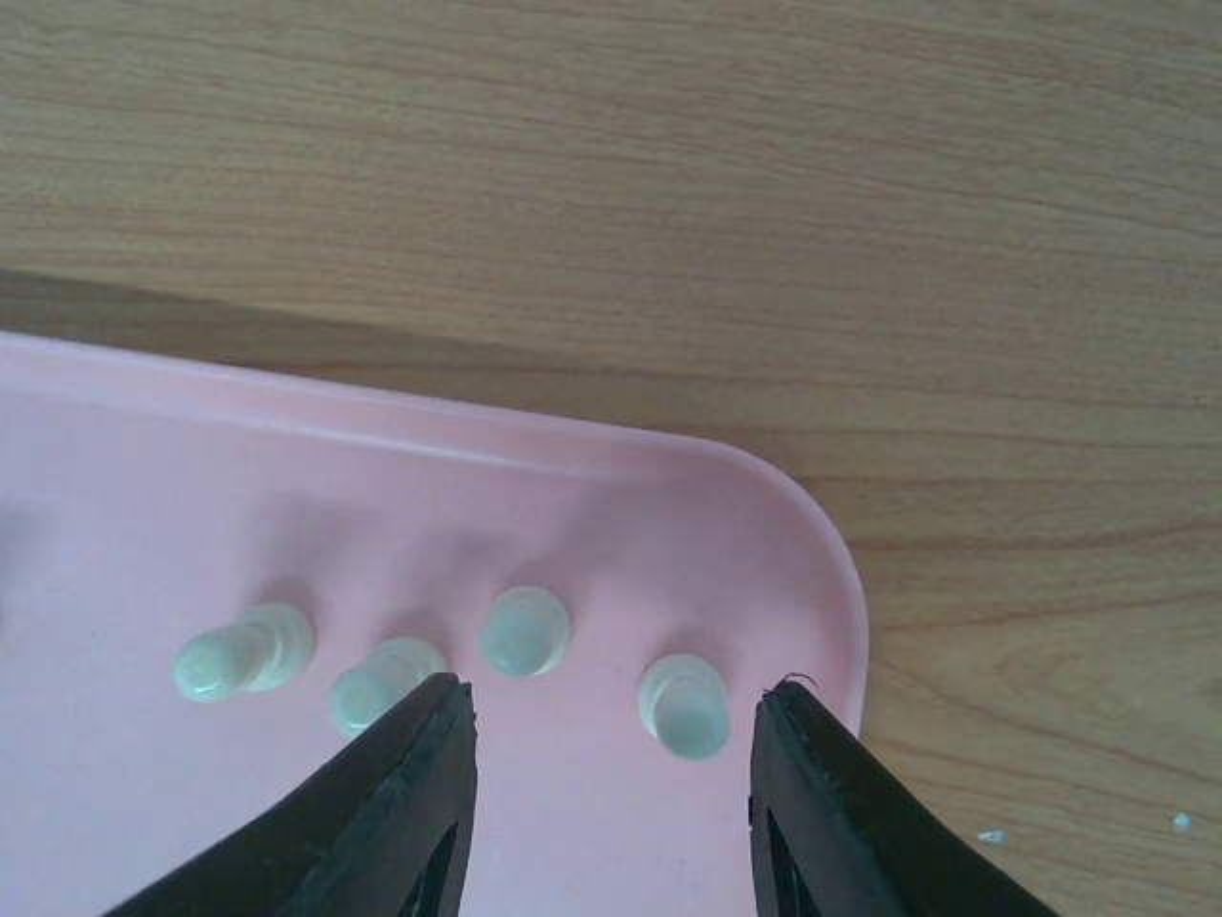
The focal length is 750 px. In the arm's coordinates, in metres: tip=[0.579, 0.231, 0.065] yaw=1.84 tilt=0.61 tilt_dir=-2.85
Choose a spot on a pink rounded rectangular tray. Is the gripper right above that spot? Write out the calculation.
Pink rounded rectangular tray: pixel (176, 495)
Spot straight below the gripper: (624, 677)
Gap right in the picture: about -0.088 m
Gap up in the picture: about 0.032 m
Picture right, in the arm's axes = (cos(yaw), sin(yaw)) = (cos(1.84), sin(1.84)) = (-0.266, 0.964)
Picture up, in the arm's axes = (-sin(yaw), cos(yaw)) = (-0.964, -0.266)
Move = gap right * picture right + gap up * picture up = -0.088 * (-0.266, 0.964) + 0.032 * (-0.964, -0.266) = (-0.007, -0.093) m
Target = tip + move = (0.579, 0.231) + (-0.007, -0.093) = (0.572, 0.138) m
Length of the move = sqrt((-0.007)^2 + (-0.093)^2) = 0.093 m
Lined up (within 0.02 m)? 0.093 >= 0.02, so no
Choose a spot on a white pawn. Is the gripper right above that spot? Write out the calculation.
White pawn: pixel (252, 654)
Spot straight below the gripper: (624, 677)
Gap right in the picture: about -0.060 m
Gap up in the picture: about 0.005 m
Picture right, in the arm's axes = (cos(yaw), sin(yaw)) = (cos(1.84), sin(1.84)) = (-0.266, 0.964)
Picture up, in the arm's axes = (-sin(yaw), cos(yaw)) = (-0.964, -0.266)
Move = gap right * picture right + gap up * picture up = -0.060 * (-0.266, 0.964) + 0.005 * (-0.964, -0.266) = (0.011, -0.059) m
Target = tip + move = (0.579, 0.231) + (0.011, -0.059) = (0.590, 0.172) m
Length of the move = sqrt(0.011^2 + (-0.059)^2) = 0.060 m
Lined up (within 0.02 m)? 0.060 >= 0.02, so no
